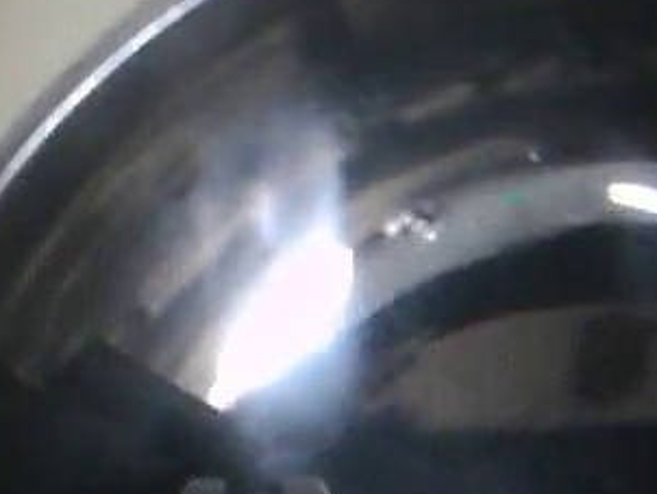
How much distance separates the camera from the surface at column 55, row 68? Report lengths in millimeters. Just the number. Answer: 175
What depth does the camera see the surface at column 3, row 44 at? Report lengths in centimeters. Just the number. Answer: 17.6
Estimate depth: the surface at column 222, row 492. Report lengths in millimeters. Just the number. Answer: 110
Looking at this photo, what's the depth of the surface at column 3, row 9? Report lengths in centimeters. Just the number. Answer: 17.8
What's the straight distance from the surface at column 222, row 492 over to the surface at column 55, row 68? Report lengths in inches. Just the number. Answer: 3.6
